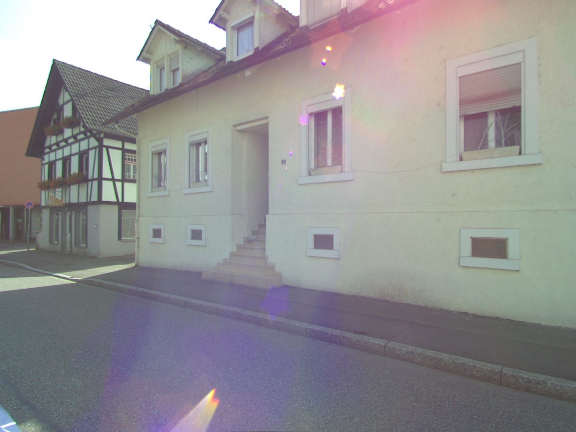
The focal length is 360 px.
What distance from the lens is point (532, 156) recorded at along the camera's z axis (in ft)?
18.0

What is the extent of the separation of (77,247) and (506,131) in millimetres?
17429

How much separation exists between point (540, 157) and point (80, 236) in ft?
58.4

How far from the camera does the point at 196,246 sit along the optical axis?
10179 millimetres

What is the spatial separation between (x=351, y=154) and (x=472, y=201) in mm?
2359

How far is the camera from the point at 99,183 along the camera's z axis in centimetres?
1501

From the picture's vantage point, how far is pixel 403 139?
669cm

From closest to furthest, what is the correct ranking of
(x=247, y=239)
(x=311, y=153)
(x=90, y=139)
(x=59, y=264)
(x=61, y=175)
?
(x=311, y=153) < (x=247, y=239) < (x=59, y=264) < (x=90, y=139) < (x=61, y=175)

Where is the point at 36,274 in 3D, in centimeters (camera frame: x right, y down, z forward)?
(-874, 199, 1190)

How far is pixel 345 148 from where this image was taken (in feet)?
24.3

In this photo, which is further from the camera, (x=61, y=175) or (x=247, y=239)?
(x=61, y=175)

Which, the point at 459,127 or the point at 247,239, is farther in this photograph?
the point at 247,239

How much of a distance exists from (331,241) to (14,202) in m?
30.7

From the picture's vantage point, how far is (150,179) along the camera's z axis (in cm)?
1194

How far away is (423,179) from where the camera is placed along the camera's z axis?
6.45m

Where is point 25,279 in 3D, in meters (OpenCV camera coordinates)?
(-8.16, 1.91, 10.65)

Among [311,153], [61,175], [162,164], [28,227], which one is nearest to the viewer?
[311,153]

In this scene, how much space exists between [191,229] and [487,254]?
24.6ft

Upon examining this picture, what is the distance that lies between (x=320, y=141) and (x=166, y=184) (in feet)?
18.1

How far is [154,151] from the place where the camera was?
1178 cm

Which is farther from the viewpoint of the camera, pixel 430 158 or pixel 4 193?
pixel 4 193

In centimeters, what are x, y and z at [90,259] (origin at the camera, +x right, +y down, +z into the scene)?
(-871, 185, 1528)

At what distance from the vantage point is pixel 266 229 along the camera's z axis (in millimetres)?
10005
